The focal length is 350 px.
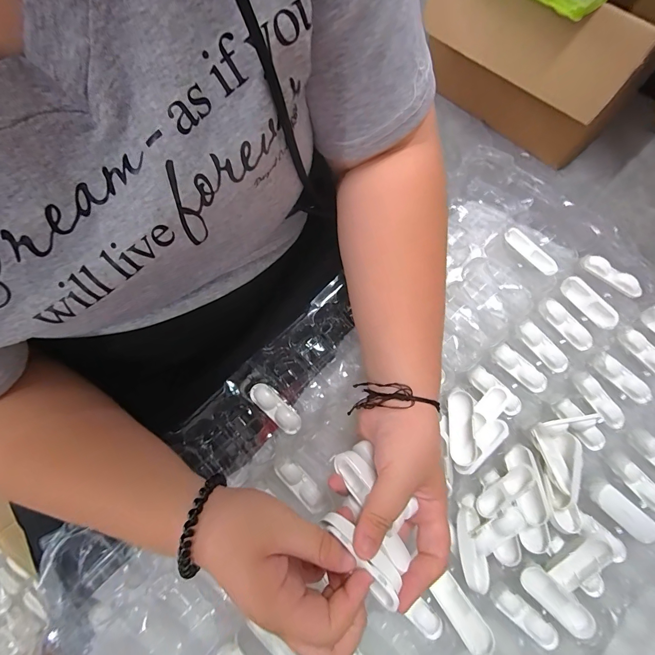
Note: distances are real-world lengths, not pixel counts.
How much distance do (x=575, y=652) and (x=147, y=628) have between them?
0.361 m

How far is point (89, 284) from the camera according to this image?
199 millimetres

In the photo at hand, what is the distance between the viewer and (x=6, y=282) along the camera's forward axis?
0.599ft

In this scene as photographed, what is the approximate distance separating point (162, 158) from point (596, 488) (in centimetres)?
43.3

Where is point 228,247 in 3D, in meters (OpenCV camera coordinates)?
(-0.074, -0.059, 0.260)

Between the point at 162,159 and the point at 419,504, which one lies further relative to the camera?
the point at 419,504

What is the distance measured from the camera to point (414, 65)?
0.782ft

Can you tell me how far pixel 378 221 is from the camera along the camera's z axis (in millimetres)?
274

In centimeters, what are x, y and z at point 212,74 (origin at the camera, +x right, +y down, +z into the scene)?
(-5.8, -12.7, 17.6)

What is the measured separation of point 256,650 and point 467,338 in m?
0.336

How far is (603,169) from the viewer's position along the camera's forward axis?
4.298 ft

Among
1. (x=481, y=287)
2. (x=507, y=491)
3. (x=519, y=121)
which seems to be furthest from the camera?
(x=519, y=121)

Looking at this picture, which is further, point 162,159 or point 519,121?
point 519,121

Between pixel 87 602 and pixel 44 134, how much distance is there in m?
0.352

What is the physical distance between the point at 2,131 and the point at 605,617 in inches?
20.77

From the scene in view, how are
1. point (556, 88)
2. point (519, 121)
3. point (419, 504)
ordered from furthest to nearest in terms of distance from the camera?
point (519, 121), point (556, 88), point (419, 504)

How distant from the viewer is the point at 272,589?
21.2cm

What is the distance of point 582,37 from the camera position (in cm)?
93.1

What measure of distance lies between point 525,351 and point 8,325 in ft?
1.329

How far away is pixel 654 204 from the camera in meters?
1.179

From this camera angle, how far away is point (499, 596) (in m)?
0.319

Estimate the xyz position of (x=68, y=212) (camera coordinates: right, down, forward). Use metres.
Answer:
(-0.136, -0.061, 0.184)

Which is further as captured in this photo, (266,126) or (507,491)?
(507,491)
